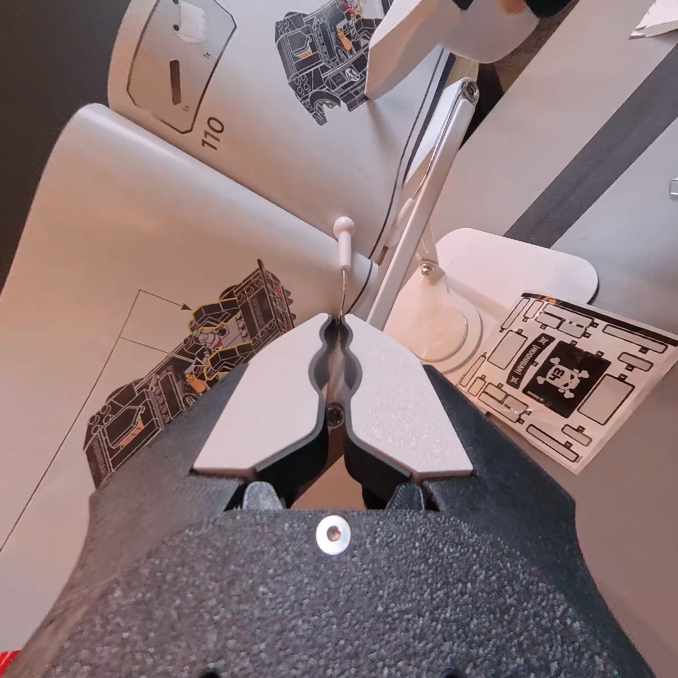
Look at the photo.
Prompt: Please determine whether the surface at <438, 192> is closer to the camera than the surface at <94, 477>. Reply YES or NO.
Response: NO

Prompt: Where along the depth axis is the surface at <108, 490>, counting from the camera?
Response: The depth is 0.06 m.

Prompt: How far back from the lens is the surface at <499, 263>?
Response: I'd say 0.28 m.

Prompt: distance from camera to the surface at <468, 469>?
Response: Somewhere near 0.06 m.

